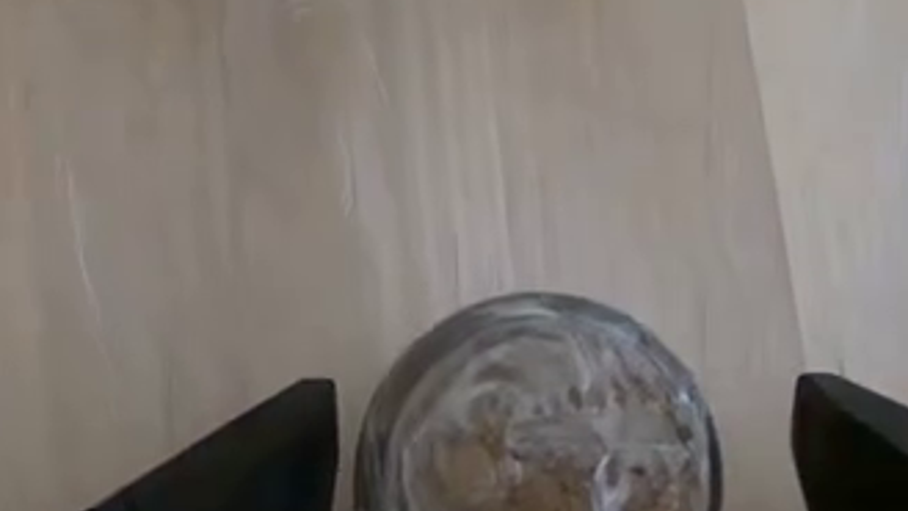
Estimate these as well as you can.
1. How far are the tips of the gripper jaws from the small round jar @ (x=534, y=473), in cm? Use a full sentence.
The Euclidean distance from the gripper fingertips to the small round jar @ (x=534, y=473) is 2.3 centimeters.
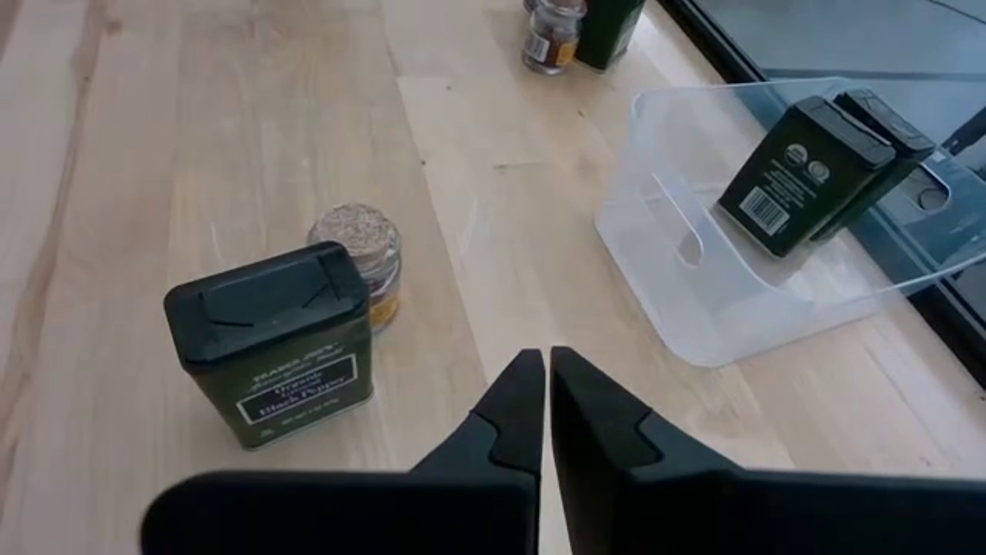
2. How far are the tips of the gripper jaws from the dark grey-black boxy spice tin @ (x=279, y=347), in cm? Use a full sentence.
The Euclidean distance from the gripper fingertips to the dark grey-black boxy spice tin @ (x=279, y=347) is 9.1 centimeters.
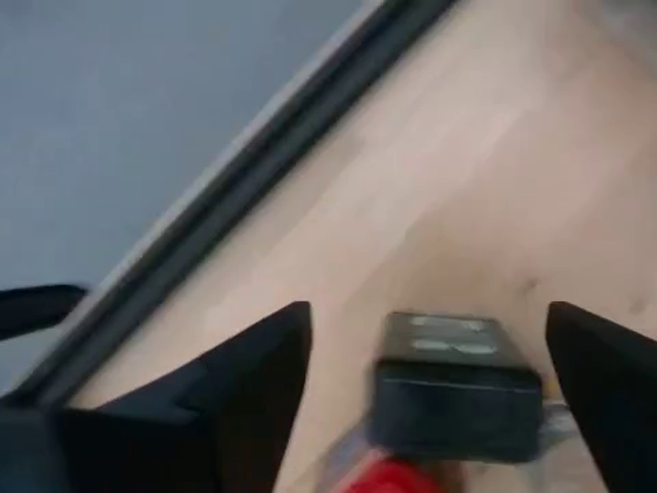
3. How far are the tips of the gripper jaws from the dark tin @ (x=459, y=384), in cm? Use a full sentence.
The Euclidean distance from the gripper fingertips to the dark tin @ (x=459, y=384) is 3.5 centimeters.
